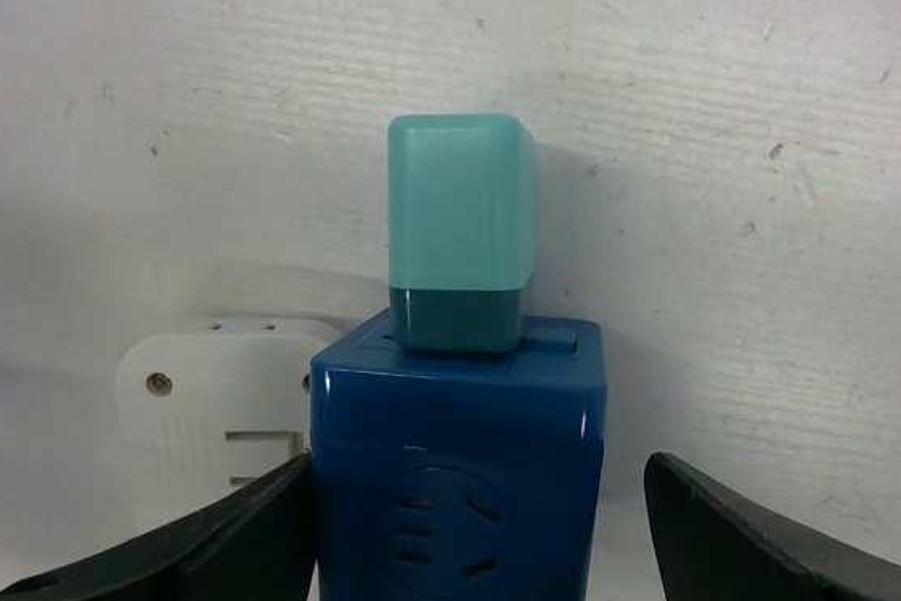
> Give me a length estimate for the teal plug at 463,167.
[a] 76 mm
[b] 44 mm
[b] 44 mm
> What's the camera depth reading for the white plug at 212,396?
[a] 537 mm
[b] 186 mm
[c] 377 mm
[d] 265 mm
[b] 186 mm
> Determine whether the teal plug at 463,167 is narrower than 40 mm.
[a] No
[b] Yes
[b] Yes
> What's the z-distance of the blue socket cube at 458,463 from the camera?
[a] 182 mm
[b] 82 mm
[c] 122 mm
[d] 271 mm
[c] 122 mm
